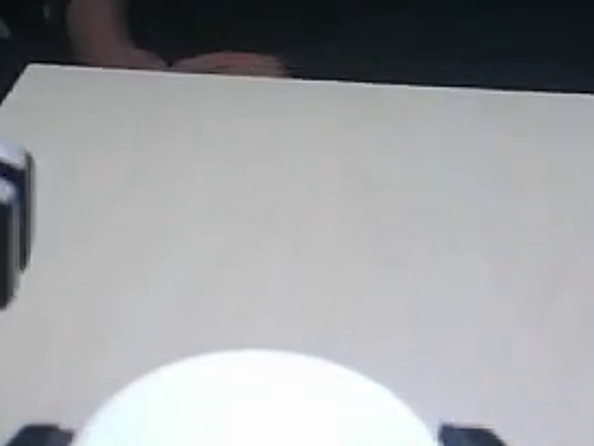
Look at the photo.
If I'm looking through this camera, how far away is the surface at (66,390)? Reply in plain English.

The surface at (66,390) lies at roughly 0.406 m from the camera.

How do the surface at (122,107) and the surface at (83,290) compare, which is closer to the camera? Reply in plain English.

Depth-wise, of the surface at (122,107) and the surface at (83,290), the nearer is the surface at (83,290).

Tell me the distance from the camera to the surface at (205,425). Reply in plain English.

In this image, the depth of the surface at (205,425) is roughly 0.102 m.

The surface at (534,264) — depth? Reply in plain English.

Along the camera's viewing axis, the surface at (534,264) is 0.484 m out.

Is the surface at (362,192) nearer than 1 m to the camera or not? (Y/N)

Y

